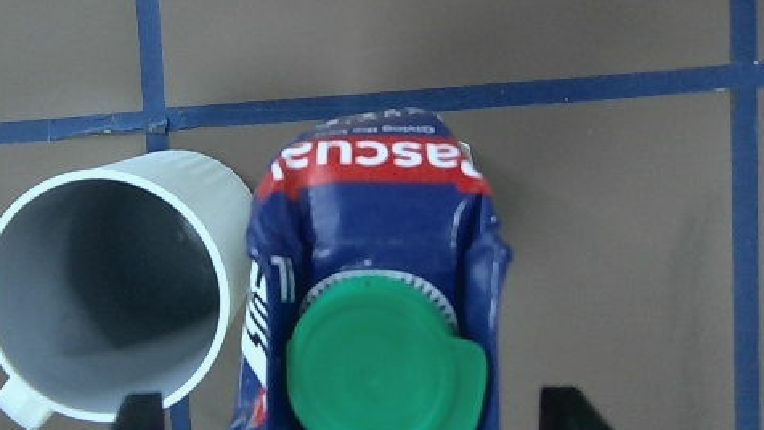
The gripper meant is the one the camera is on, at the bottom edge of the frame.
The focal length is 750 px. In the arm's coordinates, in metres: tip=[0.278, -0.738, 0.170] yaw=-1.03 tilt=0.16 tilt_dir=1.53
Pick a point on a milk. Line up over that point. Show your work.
Milk: pixel (377, 324)
Spot straight below the gripper: (348, 417)
Offset right in the image ≈ 0.007 m
Offset up in the image ≈ 0.026 m
Image right, in the arm's axes = (cos(yaw), sin(yaw)) = (cos(-1.03), sin(-1.03)) = (0.515, -0.857)
Image up, in the arm's axes = (-sin(yaw), cos(yaw)) = (0.857, 0.515)
Move = offset right × image right + offset up × image up = 0.007 × (0.515, -0.857) + 0.026 × (0.857, 0.515) = (0.026, 0.007) m
Target = tip + move = (0.278, -0.738) + (0.026, 0.007) = (0.304, -0.731) m
Length of the move = √(0.026² + 0.007²) = 0.027 m
Already lined up (within 0.02 m)? 0.027 ≥ 0.02, so no
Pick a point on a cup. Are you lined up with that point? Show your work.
Cup: pixel (105, 304)
Spot straight below the gripper: (348, 417)
Offset right in the image ≈ -0.111 m
Offset up in the image ≈ -0.009 m (as if seen from straight overhead; perspective puts the point's pixel above the landing spot)
Image right, in the arm's axes = (cos(yaw), sin(yaw)) = (cos(-1.03), sin(-1.03)) = (0.515, -0.857)
Image up, in the arm's axes = (-sin(yaw), cos(yaw)) = (0.857, 0.515)
Move = offset right × image right + offset up × image up = -0.111 × (0.515, -0.857) + (-0.009) × (0.857, 0.515) = (-0.065, 0.090) m
Target = tip + move = (0.278, -0.738) + (-0.065, 0.090) = (0.213, -0.648) m
Length of the move = √((-0.065)² + 0.090²) = 0.111 m
Lined up (within 0.02 m)? 0.111 ≥ 0.02, so no
